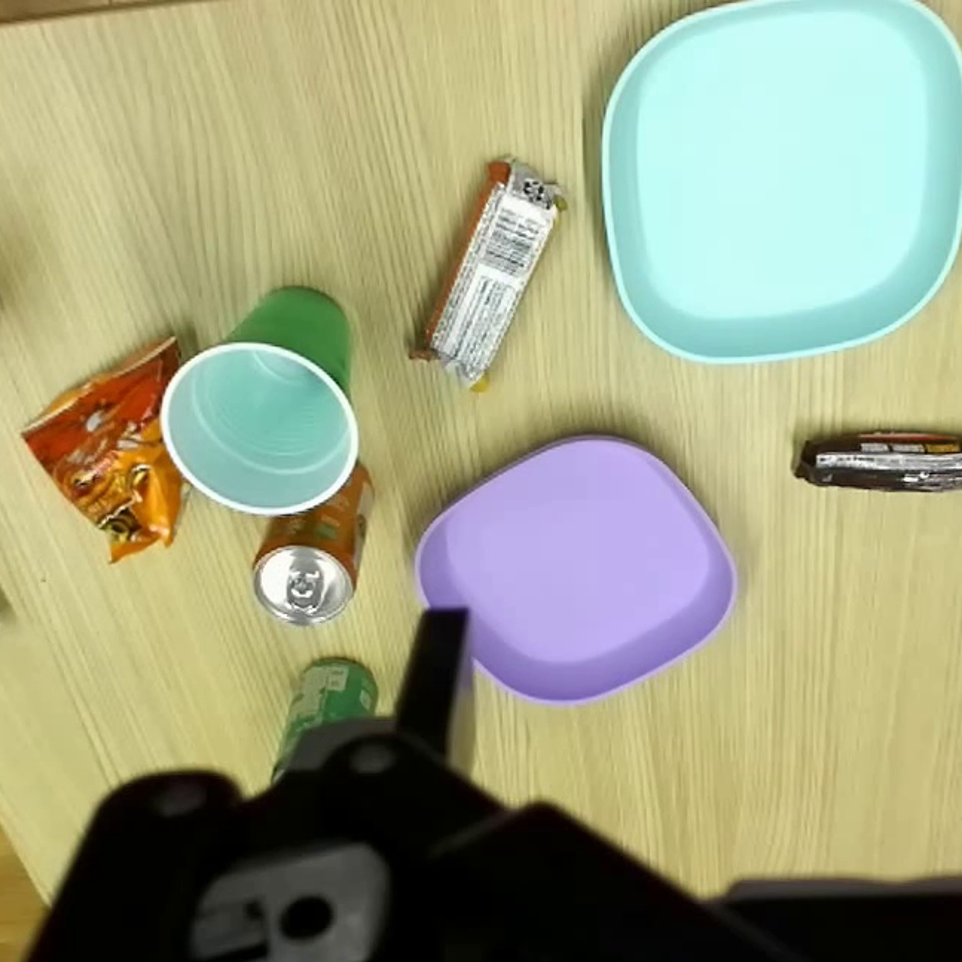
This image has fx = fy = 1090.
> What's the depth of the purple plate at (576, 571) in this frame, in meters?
around 0.717 meters
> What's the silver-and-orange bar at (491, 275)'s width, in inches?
around 1.5 inches
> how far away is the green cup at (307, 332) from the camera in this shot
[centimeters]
around 53.8 centimeters
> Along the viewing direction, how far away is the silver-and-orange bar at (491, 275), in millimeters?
around 579 millimeters
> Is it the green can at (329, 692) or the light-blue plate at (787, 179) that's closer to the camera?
the light-blue plate
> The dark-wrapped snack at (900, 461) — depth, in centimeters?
around 65.4 centimeters
